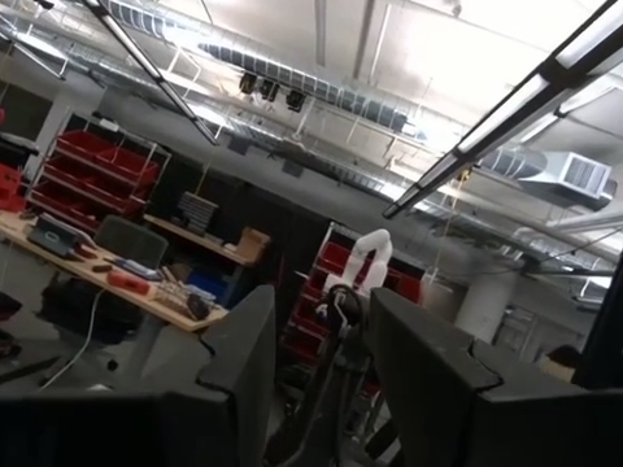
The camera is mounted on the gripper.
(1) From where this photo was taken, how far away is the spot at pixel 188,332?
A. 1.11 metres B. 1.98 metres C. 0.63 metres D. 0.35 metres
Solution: B. 1.98 metres
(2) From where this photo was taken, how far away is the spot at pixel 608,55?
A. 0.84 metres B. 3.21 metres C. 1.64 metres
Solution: C. 1.64 metres
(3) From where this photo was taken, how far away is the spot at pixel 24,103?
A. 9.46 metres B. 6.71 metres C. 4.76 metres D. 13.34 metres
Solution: C. 4.76 metres
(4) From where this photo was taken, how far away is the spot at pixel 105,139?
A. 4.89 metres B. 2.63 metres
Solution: A. 4.89 metres
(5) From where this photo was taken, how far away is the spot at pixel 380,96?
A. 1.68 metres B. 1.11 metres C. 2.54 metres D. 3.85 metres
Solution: D. 3.85 metres
